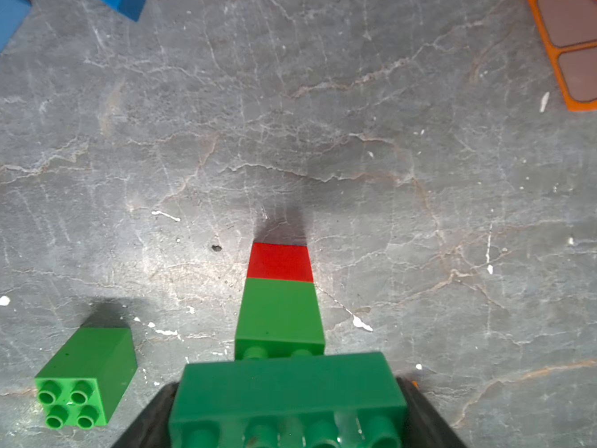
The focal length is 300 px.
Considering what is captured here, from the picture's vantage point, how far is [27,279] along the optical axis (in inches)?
6.72

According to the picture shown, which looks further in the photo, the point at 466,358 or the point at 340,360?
the point at 466,358

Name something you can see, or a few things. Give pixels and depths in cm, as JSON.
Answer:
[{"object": "dark green oblong lego brick", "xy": [289, 424], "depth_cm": 7.6}, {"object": "light green brick", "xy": [280, 313], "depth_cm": 11.8}]

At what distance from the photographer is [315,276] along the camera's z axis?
0.182 meters

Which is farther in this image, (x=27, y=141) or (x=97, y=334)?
(x=97, y=334)

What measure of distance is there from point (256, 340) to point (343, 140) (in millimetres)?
102

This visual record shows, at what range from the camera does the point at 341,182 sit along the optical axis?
16.5 centimetres

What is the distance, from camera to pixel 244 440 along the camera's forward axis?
7.5 centimetres

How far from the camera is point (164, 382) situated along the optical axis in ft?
0.658

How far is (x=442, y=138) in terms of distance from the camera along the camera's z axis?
0.161 m

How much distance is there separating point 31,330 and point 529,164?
309 millimetres

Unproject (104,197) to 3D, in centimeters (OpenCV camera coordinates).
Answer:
(-10.5, -1.3, 15.8)

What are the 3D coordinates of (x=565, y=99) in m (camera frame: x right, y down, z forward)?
(0.135, -0.058, 0.157)

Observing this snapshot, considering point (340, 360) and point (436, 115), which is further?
point (436, 115)

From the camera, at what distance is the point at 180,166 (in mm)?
156

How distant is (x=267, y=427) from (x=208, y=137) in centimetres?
12.4

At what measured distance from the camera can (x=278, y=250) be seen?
168 millimetres

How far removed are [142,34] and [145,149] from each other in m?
0.049
